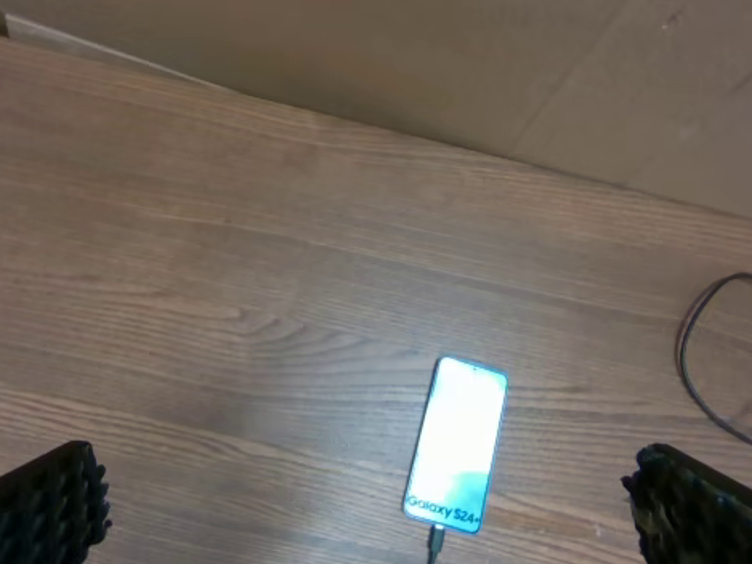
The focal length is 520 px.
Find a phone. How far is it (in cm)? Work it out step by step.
Position in the image: (452, 465)
Endpoints: (439, 524), (476, 363)
Apparent span = √((476 − 439)² + (524 − 363)²) = 165 px
True span ≈ 15.8 cm
Distance = focal length × true span / apparent span = 520 × 15.8 / 165 = 49.8 cm
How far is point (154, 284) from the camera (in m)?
0.527
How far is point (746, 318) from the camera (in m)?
0.601
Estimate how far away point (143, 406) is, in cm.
49.0
